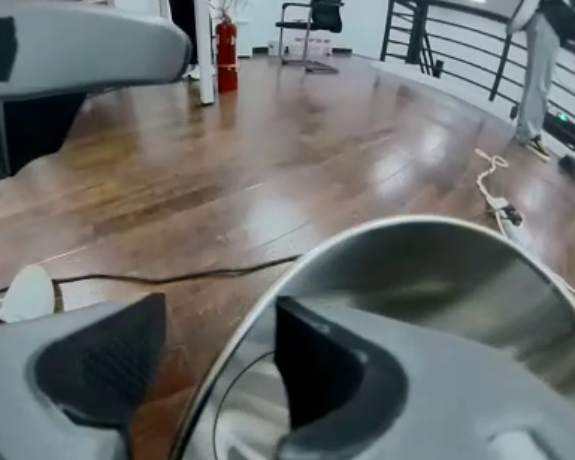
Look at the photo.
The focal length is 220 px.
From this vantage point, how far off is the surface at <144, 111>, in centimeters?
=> 87.8 centimeters
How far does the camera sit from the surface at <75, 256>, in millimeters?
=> 347 millimeters
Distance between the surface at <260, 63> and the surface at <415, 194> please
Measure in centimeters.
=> 218.4 centimeters
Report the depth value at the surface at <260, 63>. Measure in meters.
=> 1.975 meters
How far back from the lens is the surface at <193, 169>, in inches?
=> 23.6 inches
